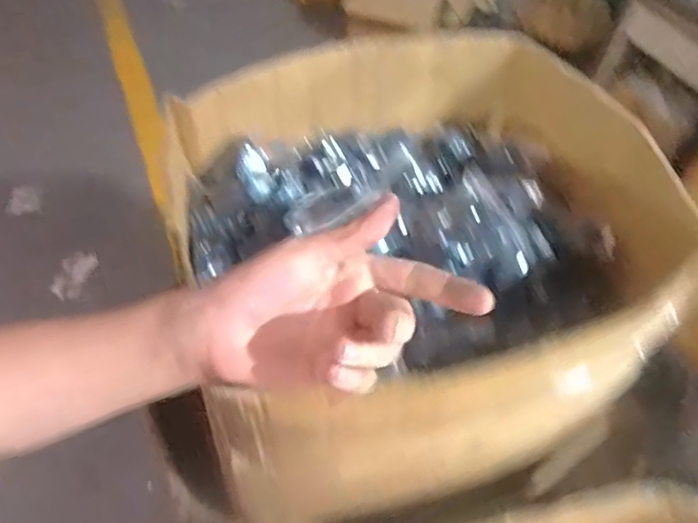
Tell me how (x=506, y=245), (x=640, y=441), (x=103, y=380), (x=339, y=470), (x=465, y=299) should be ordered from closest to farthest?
(x=465, y=299), (x=103, y=380), (x=339, y=470), (x=506, y=245), (x=640, y=441)

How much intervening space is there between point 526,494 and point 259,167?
454mm

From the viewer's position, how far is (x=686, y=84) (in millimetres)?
1292

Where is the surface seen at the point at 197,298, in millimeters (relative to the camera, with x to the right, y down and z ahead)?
(-89, 20, 339)

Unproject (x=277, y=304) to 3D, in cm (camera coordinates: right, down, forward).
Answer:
(-4.1, 2.2, 32.7)

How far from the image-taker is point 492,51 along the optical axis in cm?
66.1

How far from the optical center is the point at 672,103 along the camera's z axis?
4.310ft

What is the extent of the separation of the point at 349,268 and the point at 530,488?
436mm

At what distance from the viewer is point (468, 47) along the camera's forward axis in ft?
2.167

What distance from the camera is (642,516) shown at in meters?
0.782

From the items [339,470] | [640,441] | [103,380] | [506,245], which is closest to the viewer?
[103,380]

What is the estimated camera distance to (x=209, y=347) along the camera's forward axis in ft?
1.103

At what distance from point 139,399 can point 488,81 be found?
1.777 feet

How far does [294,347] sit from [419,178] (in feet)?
1.354

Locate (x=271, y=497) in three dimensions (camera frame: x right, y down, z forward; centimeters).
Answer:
(-7.6, 22.2, 58.1)

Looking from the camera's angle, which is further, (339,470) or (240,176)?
(240,176)

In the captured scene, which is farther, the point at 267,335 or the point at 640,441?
the point at 640,441

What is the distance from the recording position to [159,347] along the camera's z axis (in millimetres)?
345

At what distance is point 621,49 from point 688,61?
0.534ft

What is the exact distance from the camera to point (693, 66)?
1277 millimetres

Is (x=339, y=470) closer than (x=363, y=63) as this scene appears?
Yes

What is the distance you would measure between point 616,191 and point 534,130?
13.0 cm

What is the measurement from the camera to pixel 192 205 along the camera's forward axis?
0.648m
